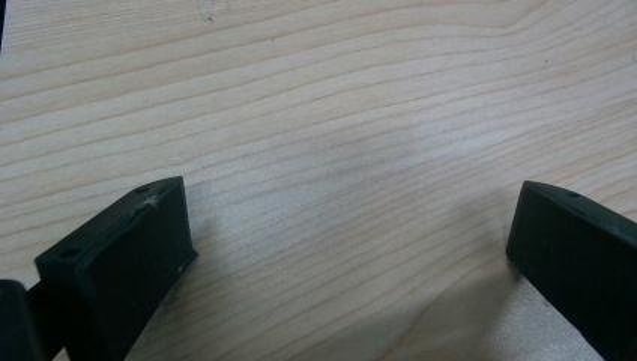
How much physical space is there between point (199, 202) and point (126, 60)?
69 millimetres

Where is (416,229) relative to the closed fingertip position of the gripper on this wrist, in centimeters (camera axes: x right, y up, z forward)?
(2.5, -1.0, 0.0)

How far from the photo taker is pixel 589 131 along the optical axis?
127 mm

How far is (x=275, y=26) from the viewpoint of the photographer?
139 millimetres

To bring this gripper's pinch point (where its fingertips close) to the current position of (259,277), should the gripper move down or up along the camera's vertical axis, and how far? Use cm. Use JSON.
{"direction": "down", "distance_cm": 2.4}

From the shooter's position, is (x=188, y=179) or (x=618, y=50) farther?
(x=618, y=50)

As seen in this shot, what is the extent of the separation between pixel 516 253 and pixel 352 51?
3.78 inches

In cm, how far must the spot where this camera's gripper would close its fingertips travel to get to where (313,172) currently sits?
1.6

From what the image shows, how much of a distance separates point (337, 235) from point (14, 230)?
0.11 m

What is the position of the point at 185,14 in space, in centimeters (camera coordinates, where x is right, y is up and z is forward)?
(-5.8, 7.3, 14.2)

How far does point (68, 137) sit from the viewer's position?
12.0cm

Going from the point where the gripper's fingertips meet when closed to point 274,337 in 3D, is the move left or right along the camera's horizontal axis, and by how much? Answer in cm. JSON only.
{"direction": "left", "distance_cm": 2.3}

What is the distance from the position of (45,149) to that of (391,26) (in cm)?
14.5

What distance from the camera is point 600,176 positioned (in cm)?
12.1

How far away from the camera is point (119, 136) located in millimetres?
120

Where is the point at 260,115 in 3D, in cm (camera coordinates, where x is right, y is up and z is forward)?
(-2.2, 2.5, 12.4)

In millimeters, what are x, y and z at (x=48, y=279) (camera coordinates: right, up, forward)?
(-45, -17, 54)

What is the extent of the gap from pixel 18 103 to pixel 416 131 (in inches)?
6.04

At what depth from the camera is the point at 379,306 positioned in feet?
0.34

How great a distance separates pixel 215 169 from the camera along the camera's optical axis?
118 mm

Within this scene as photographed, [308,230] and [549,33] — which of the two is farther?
[549,33]

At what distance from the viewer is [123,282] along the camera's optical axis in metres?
0.06

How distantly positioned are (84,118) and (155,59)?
0.04 metres

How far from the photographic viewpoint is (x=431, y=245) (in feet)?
0.37
